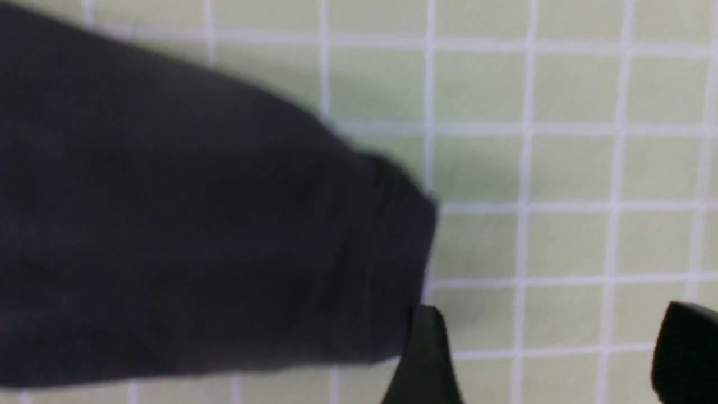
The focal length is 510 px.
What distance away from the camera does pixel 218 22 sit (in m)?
0.200

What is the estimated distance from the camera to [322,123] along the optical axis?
0.211 m

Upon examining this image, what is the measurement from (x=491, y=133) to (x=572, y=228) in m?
0.061

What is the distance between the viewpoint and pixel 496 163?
0.227m

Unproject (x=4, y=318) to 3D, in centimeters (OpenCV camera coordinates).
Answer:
(-14.5, 4.3, 20.3)

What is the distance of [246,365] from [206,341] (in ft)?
0.068

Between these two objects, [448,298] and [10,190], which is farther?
[448,298]

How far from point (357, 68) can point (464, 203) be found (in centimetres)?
7.6

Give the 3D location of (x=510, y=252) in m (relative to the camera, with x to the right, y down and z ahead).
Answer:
(0.066, 0.019, 0.237)

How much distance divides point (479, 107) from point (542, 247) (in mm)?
72

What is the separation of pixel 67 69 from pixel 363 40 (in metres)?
0.115

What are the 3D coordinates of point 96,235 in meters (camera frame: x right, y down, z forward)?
(-0.108, 0.010, 0.203)

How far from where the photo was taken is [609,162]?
0.233 metres

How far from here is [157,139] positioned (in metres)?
0.201

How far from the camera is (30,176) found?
0.648 feet

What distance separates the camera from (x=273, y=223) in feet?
0.691

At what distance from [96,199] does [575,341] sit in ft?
0.741

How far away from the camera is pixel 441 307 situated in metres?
0.240

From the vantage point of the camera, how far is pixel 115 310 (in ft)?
0.687

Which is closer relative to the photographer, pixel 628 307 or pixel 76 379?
pixel 76 379
